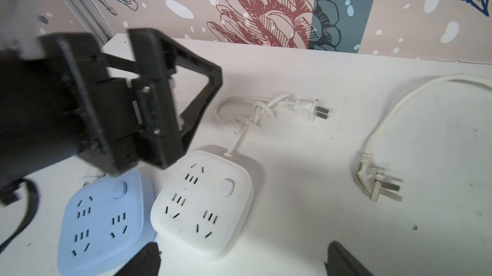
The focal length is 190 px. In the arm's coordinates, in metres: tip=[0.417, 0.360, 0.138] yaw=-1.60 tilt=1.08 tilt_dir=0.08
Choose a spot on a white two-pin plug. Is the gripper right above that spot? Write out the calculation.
White two-pin plug: at (315, 111)
Spot straight below the gripper: (263, 267)
Gap right in the image ≈ 0.082 m
Gap up in the image ≈ 0.163 m
Image right, in the arm's axes = (cos(yaw), sin(yaw)) = (cos(-1.60), sin(-1.60)) = (-0.029, -1.000)
Image up, in the arm's axes = (-sin(yaw), cos(yaw)) = (1.000, -0.029)
Move = gap right × image right + gap up × image up = 0.082 × (-0.029, -1.000) + 0.163 × (1.000, -0.029) = (0.161, -0.087) m
New position = tip + move = (0.417, 0.360) + (0.161, -0.087) = (0.578, 0.273) m
Length of the move = √(0.161² + (-0.087)²) = 0.183 m
Lined up (within 0.02 m)? 0.183 ≥ 0.02, so no
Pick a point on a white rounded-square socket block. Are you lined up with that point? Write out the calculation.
White rounded-square socket block: at (204, 207)
Spot straight below the gripper: (263, 267)
Gap right in the image ≈ -0.056 m
Gap up in the image ≈ 0.049 m
Image right, in the arm's axes = (cos(yaw), sin(yaw)) = (cos(-1.60), sin(-1.60)) = (-0.029, -1.000)
Image up, in the arm's axes = (-sin(yaw), cos(yaw)) = (1.000, -0.029)
Move = gap right × image right + gap up × image up = -0.056 × (-0.029, -1.000) + 0.049 × (1.000, -0.029) = (0.051, 0.055) m
New position = tip + move = (0.417, 0.360) + (0.051, 0.055) = (0.468, 0.415) m
Length of the move = √(0.051² + 0.055²) = 0.075 m
Lined up (within 0.02 m)? 0.075 ≥ 0.02, so no
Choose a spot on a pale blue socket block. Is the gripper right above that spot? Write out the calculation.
Pale blue socket block: at (103, 225)
Spot straight below the gripper: (263, 267)
Gap right in the image ≈ -0.171 m
Gap up in the image ≈ 0.038 m
Image right, in the arm's axes = (cos(yaw), sin(yaw)) = (cos(-1.60), sin(-1.60)) = (-0.029, -1.000)
Image up, in the arm's axes = (-sin(yaw), cos(yaw)) = (1.000, -0.029)
Move = gap right × image right + gap up × image up = -0.171 × (-0.029, -1.000) + 0.038 × (1.000, -0.029) = (0.043, 0.170) m
New position = tip + move = (0.417, 0.360) + (0.043, 0.170) = (0.460, 0.530) m
Length of the move = √(0.043² + 0.170²) = 0.175 m
Lined up (within 0.02 m)? 0.175 ≥ 0.02, so no
